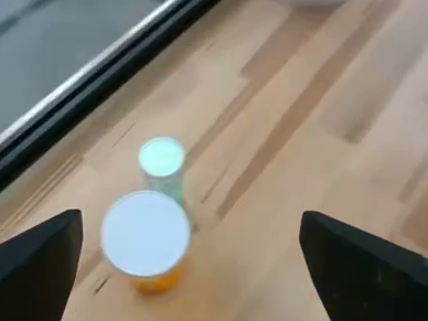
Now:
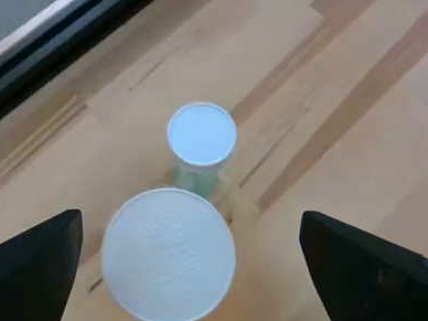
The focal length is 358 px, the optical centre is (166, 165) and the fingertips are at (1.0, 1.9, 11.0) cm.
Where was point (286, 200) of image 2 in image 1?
[236, 208]
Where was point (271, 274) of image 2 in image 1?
[232, 263]
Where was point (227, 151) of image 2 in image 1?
[179, 165]
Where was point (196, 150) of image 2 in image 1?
[159, 166]
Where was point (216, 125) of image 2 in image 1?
[172, 149]
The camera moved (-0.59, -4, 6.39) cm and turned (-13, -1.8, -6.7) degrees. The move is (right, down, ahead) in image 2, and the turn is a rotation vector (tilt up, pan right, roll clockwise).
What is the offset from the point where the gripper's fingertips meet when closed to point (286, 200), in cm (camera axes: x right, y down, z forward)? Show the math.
In image 1: (236, 208)
Lens distortion: small
Corrected for the turn = (236, 208) rotated by (13, 1.8, 6.7) degrees = (247, 135)
Shift in y = 135 − 200 = -65 px
Pixels from centre = 135 − 165 = -30 px
Depth = (focal length × move down − pixels from centre × move ahead) ÷ shift = (358 × (-4) − (-30) × 6.39) ÷ (-65) = (-1432 − (-191.7)) ÷ (-65) = -1240.3 ÷ (-65) = 19.1 cm
Right of the camera = (x − centre x) × depth ÷ focal length = (286 − 166) × 19.1 ÷ 358 = 6.4 cm
Down from the camera = (y − centre y) × depth ÷ focal length = (200 − 165) × 19.1 ÷ 358 = 1.9 cm
From the fingertips = (right, down, depth) − fingertips = (6.4, 1.9, 19.1) − (1.0, 1.9, 11.0) = (5.4, 0.0, 8.1) cm
Between the fingers? no
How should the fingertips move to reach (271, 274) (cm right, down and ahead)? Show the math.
In image 1: (232, 263)
Lens distortion: small
Corrected for the turn = (232, 263) rotated by (13, 1.8, 6.7) degrees = (234, 187)
Shift in y = 187 − 274 = -87 px
Pixels from centre = 187 − 165 = 22 px
Depth = (focal length × move down − pixels from centre × move ahead) ÷ shift = (358 × (-4) − 22 × 6.39) ÷ (-87) = (-1432 − 140.58) ÷ (-87) = -1572.58 ÷ (-87) = 18.1 cm
Right of the camera = (x − centre x) × depth ÷ focal length = (271 − 166) × 18.1 ÷ 358 = 5.3 cm
Down from the camera = (y − centre y) × depth ÷ focal length = (274 − 165) × 18.1 ÷ 358 = 5.5 cm
From the fingertips = (right, down, depth) − fingertips = (5.3, 5.5, 18.1) − (1.0, 1.9, 11.0) = (4.3, 3.6, 7.1) cm
Between the fingers? no
